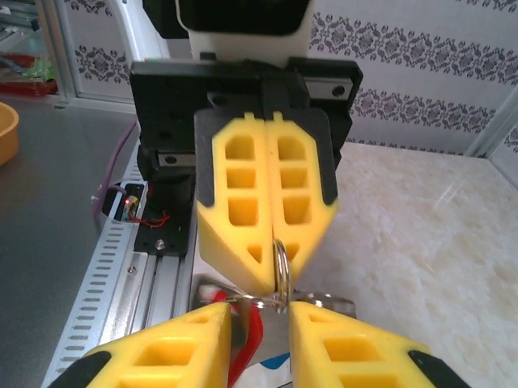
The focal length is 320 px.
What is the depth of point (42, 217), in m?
0.44
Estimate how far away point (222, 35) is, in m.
0.13
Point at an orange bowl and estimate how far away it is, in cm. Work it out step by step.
Position in the image: (10, 119)
Edge pixels: (9, 106), (9, 159)
Size in pixels = 159 - 106 = 53 px
Real size ≈ 8.3 cm
Depth = focal length × real size / size in pixels = 320 × 8.3 / 53 = 50.1 cm
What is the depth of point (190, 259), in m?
0.44
